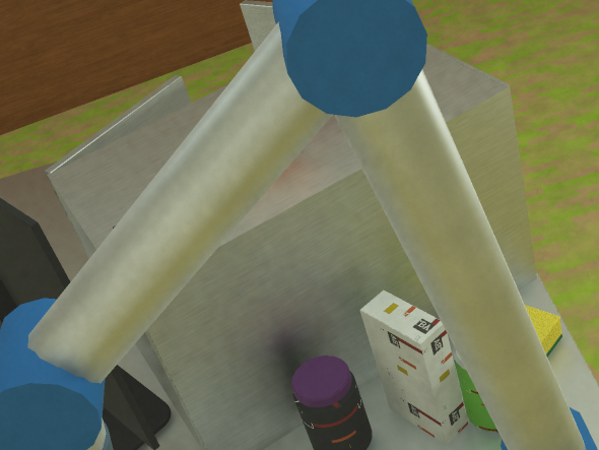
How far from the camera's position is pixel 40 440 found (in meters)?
0.652

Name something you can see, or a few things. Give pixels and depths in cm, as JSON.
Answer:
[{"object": "jar", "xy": [331, 409], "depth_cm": 104.9}, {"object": "box", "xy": [415, 366], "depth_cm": 102.9}]

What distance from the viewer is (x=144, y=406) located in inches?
49.48

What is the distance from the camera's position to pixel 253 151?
56.4 centimetres

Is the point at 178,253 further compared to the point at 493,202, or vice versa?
the point at 493,202

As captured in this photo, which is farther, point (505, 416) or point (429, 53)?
point (429, 53)

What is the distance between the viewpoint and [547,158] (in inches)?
102.42

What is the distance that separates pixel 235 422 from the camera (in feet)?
3.658

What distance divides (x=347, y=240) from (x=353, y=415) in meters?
0.202

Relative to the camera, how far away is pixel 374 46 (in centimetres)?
52.2

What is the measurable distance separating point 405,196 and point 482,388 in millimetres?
209

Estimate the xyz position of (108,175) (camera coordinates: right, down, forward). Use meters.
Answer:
(-0.240, -0.062, 1.169)

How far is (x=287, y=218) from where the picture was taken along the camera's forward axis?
1.017m

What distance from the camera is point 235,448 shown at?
113.5 centimetres

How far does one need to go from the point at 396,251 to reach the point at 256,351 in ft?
0.674

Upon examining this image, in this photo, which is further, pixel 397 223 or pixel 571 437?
pixel 571 437

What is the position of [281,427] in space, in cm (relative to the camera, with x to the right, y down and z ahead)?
(-2.2, 25.0, 115.7)

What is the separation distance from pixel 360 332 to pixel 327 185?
220 mm
